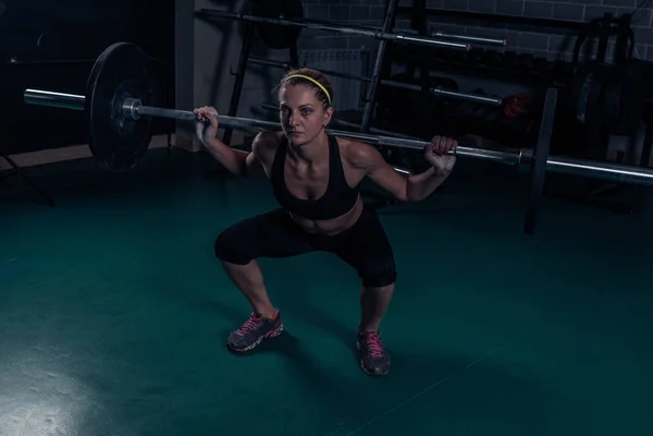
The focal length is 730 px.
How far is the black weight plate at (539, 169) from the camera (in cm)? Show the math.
Opposite edges: (552, 88), (527, 234)
Real size ≈ 30.7 cm
Size in the image = √((552 − 527)² + (234 − 88)²) = 148 px
Distance = focal length × real size / size in the image = 730 × 30.7 / 148 = 151.4 cm
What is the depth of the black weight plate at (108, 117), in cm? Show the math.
Opposite edges: (123, 42), (114, 171)
Real size ≈ 38.4 cm
Size in the image = √((123 − 114)² + (171 − 42)²) = 129 px
Distance = focal length × real size / size in the image = 730 × 38.4 / 129 = 217.3 cm
